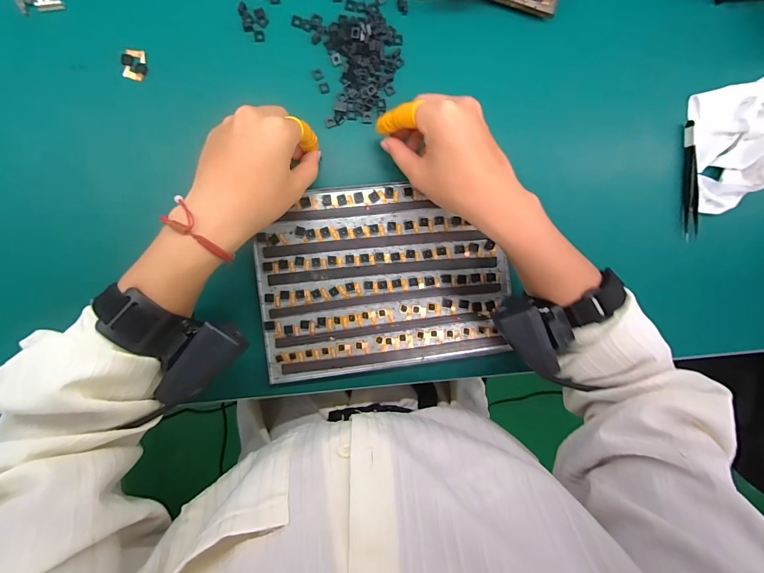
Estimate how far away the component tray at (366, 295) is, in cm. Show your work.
Opposite edges: (255, 278), (510, 278)
True size across the line of sight: about 25.4 cm
Size in the image = 510 - 255 = 255 px
Focal length: about 350 px
Distance = focal length * true size / size in the image = 350 * 25.4 / 255 = 34.9 cm
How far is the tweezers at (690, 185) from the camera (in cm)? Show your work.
Opposite edges: (690, 120), (690, 235)
True size across the line of sight: about 12.6 cm
Size in the image = 235 - 120 = 115 px
Distance = focal length * true size / size in the image = 350 * 12.6 / 115 = 38.3 cm
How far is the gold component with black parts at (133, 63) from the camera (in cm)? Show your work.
Opposite edges: (134, 49), (134, 81)
True size across the line of sight: about 2.9 cm
Size in the image = 81 - 49 = 32 px
Distance = focal length * true size / size in the image = 350 * 2.9 / 32 = 31.7 cm
